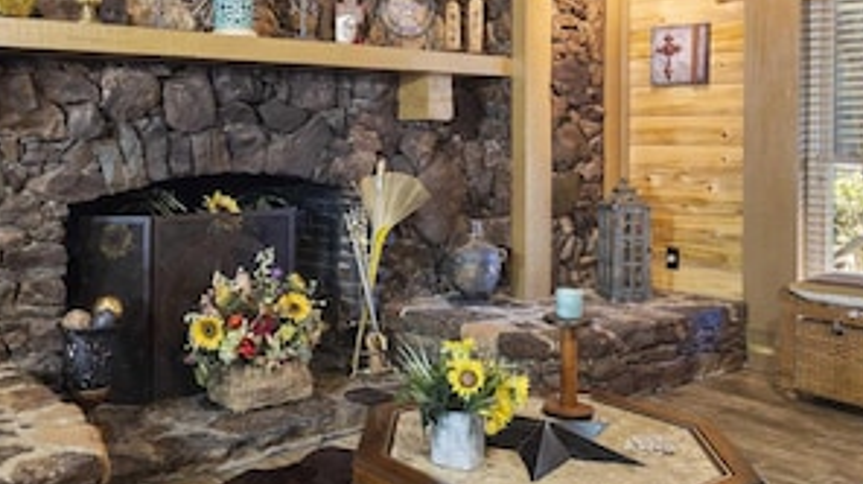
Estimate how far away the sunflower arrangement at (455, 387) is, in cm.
224.6
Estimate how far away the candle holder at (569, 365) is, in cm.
258.8
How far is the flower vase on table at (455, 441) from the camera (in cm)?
223.0
